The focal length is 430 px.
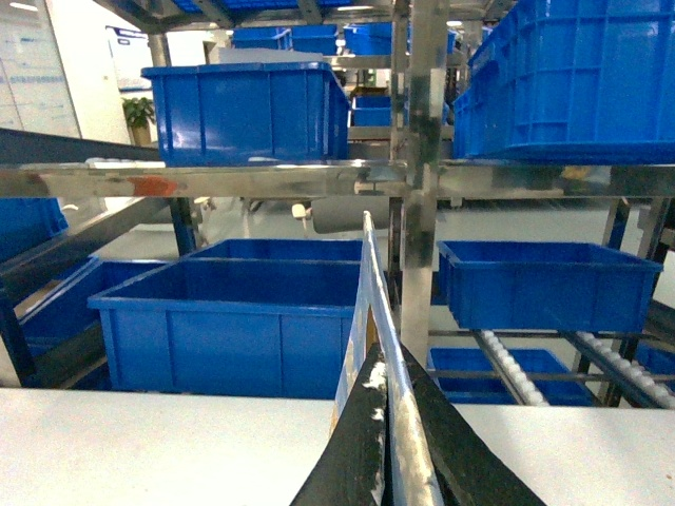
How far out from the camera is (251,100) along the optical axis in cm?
75.6

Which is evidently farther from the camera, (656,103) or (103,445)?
(103,445)

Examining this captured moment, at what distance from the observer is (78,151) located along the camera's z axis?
33.68 inches

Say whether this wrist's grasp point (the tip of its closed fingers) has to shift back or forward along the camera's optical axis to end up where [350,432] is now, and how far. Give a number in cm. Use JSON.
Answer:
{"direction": "back", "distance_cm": 3.2}

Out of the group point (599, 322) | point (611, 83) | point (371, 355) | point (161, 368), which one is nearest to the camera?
point (371, 355)

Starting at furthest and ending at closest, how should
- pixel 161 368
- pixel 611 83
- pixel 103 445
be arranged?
pixel 161 368 → pixel 103 445 → pixel 611 83

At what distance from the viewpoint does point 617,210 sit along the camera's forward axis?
118.7 cm

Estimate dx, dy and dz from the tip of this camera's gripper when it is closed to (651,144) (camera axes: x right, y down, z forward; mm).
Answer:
(323, -149, 363)

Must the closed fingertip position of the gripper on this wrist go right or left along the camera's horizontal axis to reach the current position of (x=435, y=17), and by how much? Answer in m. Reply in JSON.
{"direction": "right", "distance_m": 0.080}

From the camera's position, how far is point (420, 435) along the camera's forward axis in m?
0.071

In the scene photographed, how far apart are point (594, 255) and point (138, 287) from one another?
3.877ft

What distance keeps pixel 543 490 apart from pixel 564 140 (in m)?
0.402

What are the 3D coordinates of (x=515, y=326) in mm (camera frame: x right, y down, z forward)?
(407, 162, 1034)

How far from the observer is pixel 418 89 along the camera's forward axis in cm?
45.8

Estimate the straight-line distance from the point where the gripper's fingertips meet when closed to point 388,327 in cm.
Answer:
0.7

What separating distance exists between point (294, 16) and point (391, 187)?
0.739 meters

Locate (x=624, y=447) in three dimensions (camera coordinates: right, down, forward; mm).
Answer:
(353, 241, 538)

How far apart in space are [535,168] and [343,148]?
55.3cm

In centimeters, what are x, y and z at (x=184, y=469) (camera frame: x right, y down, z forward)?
(-20.5, 26.2, 52.4)

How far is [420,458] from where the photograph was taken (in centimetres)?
7.0

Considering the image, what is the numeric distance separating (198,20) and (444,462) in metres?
1.231

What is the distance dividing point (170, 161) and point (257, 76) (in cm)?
23.1

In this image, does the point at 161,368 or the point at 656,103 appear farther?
the point at 161,368

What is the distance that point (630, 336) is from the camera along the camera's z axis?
1.056m

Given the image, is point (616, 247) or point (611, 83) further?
point (616, 247)

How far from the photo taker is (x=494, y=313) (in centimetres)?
102.8

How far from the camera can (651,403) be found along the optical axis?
0.728m
